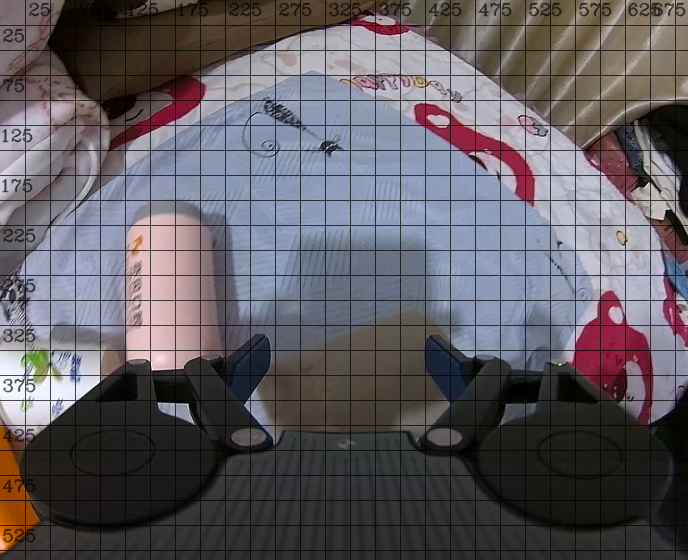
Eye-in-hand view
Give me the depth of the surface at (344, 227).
The depth is 28.5 cm.
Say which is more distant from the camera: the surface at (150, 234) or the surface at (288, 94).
The surface at (288, 94) is the farther one.
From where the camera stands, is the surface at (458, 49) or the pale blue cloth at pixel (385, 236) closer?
Should be the pale blue cloth at pixel (385, 236).
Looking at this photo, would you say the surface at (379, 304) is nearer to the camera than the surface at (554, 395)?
nope
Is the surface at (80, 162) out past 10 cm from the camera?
yep
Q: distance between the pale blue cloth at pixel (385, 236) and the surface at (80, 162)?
Close to 28.6 cm.
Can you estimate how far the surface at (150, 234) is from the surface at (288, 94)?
Around 27.0 cm.
